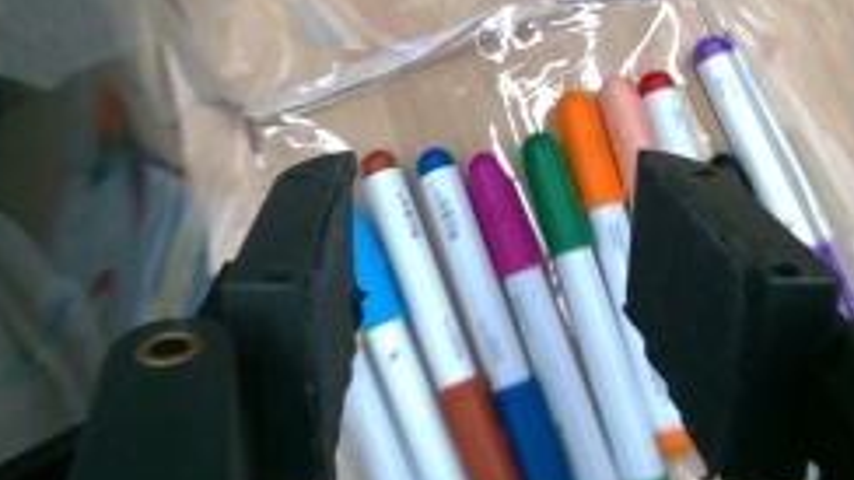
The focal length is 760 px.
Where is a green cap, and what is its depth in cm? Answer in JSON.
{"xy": [558, 201], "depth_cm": 27.5}
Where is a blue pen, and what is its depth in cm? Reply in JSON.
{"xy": [519, 401], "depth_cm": 25.5}
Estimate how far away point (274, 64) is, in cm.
30.6
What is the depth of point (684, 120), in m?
0.287
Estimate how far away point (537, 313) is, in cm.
26.4
